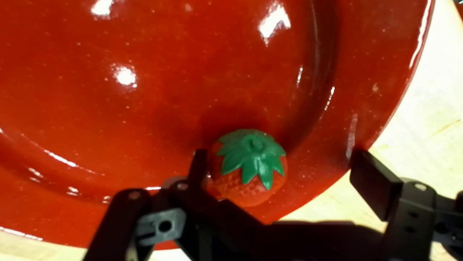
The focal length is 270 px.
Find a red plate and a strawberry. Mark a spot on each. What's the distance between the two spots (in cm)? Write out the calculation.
Red plate: pixel (137, 76), depth ≈ 13.5 cm
Strawberry: pixel (248, 165), depth ≈ 13.6 cm
Gap in the image plane ≈ 7.2 cm
Depth gap = 13.6 - 13.5 = 0.1 cm
Total distance = √(gap in the image plane² + depth gap²) = √(7.2² + 0.1²) = 7.2 cm
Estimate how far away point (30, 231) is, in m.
0.164
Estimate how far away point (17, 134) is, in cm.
14.5
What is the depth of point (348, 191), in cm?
22.3
